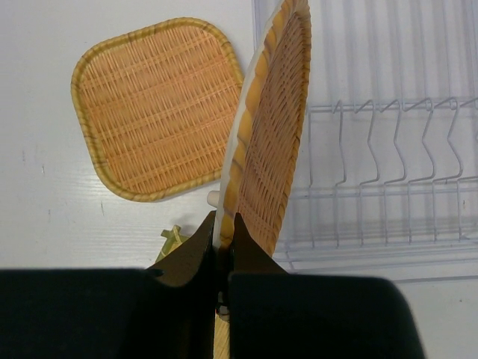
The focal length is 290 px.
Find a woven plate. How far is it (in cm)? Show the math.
Location: (157, 89)
Edge pixels: (138, 30), (189, 188)
Apparent size = √((189 - 138)² + (188 - 30)²) = 166 px
Physical size ≈ 19.8 cm
Distance from the camera = focal length × physical size / apparent size = 290 × 19.8 / 166 = 34.6 cm
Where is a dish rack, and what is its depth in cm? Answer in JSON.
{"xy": [384, 198], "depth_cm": 36.1}
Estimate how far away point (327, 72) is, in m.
0.365
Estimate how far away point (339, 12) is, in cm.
36.9
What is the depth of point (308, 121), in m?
0.362
